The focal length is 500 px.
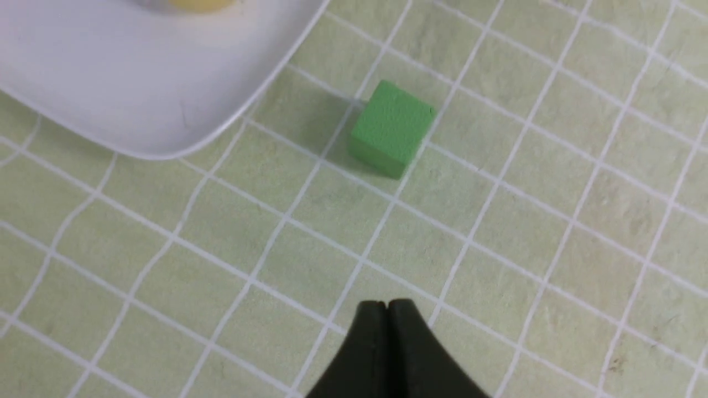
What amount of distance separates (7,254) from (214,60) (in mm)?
156

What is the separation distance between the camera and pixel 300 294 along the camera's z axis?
279 mm

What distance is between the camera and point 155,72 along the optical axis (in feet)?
0.952

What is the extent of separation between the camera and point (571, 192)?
302 millimetres

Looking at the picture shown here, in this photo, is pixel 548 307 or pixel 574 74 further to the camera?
pixel 574 74

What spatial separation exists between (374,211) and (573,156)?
126 millimetres

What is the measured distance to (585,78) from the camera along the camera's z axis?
12.44 inches

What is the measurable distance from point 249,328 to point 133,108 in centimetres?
14.0

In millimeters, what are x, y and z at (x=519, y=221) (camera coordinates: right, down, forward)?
(91, 8, 296)

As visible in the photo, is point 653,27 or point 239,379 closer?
point 239,379

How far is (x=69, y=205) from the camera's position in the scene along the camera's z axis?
0.280 meters

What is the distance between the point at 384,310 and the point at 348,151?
0.644 feet

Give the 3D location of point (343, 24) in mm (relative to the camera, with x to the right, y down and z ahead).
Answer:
(-13, -114, 312)

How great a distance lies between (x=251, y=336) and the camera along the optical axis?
0.273 m

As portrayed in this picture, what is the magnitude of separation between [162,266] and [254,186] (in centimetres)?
6.7

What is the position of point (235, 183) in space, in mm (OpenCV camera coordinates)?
(-75, -14, 289)

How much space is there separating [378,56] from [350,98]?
0.105 feet

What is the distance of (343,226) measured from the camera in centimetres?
28.9

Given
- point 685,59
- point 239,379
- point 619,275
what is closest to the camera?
point 239,379

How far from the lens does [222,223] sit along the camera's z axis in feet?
0.933

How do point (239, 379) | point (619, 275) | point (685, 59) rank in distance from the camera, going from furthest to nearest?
point (685, 59) > point (619, 275) > point (239, 379)

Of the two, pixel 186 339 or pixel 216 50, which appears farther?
pixel 216 50

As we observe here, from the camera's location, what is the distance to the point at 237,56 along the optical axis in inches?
11.66
